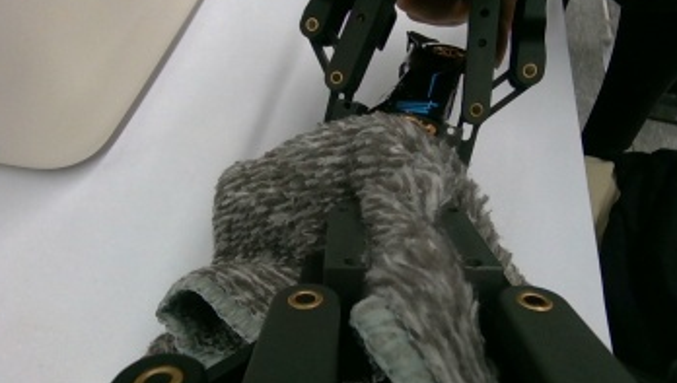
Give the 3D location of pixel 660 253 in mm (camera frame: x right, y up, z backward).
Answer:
(233, -45, -292)

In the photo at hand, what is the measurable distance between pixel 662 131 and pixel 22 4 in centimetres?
146.1

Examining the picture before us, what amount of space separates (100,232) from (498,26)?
0.724 ft

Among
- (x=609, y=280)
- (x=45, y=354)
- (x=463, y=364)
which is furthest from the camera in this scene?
(x=609, y=280)

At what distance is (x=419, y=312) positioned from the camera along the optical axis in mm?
70

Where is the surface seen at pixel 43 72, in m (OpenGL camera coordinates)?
(-0.135, 0.054, -0.199)

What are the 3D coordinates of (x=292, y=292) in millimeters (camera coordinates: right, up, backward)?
(-8, -18, -74)

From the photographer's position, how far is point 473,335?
0.070 metres

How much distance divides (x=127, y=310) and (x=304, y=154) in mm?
154

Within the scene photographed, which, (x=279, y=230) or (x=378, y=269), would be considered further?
(x=279, y=230)

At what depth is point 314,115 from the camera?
0.926ft

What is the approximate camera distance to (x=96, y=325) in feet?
0.672

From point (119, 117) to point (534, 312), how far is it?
26.3cm

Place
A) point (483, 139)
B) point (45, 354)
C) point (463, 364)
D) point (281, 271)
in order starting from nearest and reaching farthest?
point (463, 364) → point (281, 271) → point (45, 354) → point (483, 139)

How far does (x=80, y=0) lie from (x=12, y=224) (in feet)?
0.405

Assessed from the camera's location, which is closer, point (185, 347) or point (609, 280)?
point (185, 347)

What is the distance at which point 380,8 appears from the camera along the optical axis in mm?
164

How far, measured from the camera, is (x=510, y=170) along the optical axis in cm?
26.3

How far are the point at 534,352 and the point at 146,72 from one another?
0.287 m

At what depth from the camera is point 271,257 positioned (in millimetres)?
113

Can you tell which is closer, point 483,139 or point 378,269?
point 378,269

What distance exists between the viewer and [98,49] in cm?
23.0

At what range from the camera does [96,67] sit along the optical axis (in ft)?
0.756
